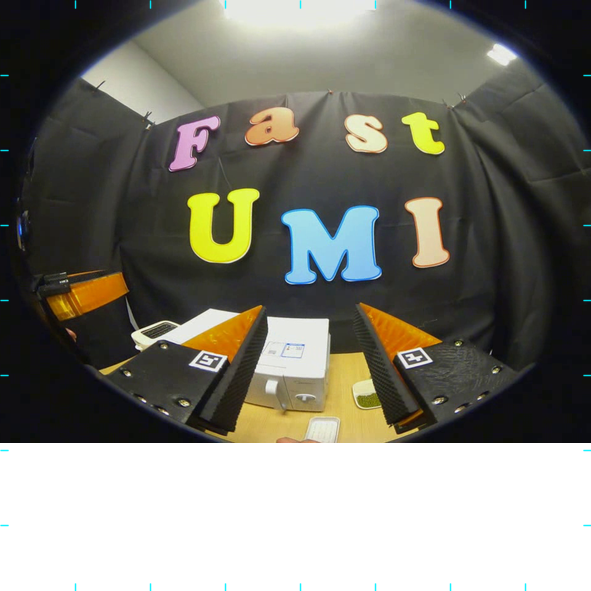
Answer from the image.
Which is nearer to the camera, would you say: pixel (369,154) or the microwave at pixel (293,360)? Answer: the microwave at pixel (293,360)
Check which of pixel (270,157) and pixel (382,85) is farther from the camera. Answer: pixel (382,85)
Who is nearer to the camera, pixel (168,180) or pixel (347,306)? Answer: pixel (347,306)
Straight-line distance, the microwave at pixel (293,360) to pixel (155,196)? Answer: 35.4 inches
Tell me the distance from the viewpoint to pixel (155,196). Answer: 29.2 inches
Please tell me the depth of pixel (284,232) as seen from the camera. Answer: 27.3 inches
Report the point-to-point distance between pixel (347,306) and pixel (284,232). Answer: 14.9 inches
